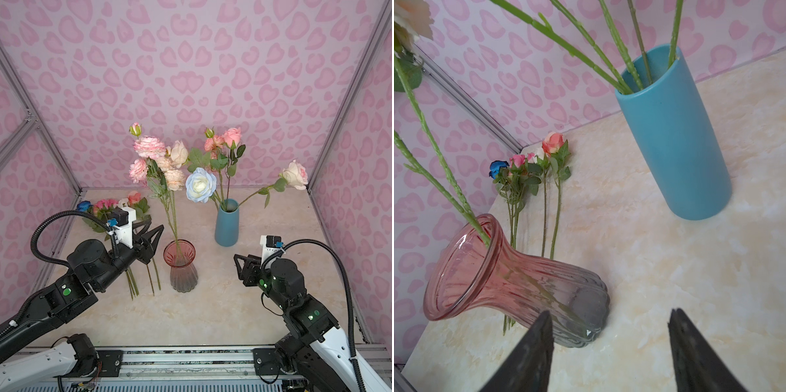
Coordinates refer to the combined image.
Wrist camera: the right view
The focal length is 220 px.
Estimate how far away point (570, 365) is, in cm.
32.6
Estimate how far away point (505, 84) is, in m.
0.701
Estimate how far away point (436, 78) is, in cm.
70.5
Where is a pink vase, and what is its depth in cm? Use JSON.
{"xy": [515, 278], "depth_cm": 23.3}
